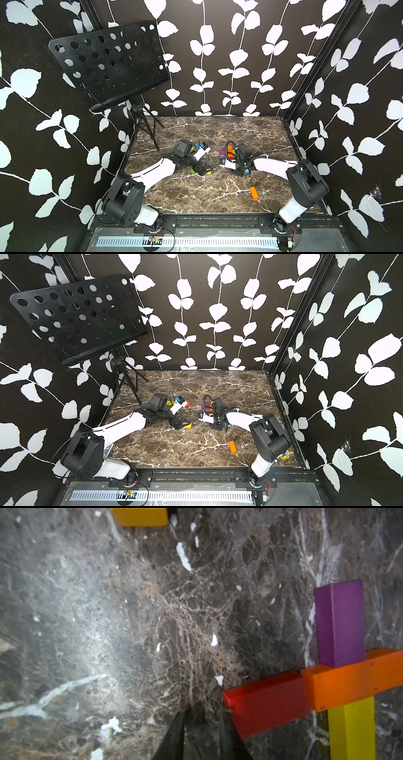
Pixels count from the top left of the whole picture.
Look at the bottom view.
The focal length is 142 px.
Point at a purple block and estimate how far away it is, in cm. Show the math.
Location: (340, 624)
Edge pixels: (338, 582), (343, 665)
Size in pixels = √((343 - 338)² + (665 - 582)²) = 83 px
Physical size ≈ 5.9 cm
Depth = focal length × physical size / size in pixels = 142 × 5.9 / 83 = 10.1 cm
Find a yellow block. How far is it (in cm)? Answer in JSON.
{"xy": [351, 727], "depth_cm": 11.5}
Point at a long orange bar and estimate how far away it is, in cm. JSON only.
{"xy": [352, 680], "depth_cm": 11.1}
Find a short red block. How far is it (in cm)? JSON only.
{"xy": [265, 704], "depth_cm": 9.9}
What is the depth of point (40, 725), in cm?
9.0
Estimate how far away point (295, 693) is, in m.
0.103
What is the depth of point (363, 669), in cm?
11.3
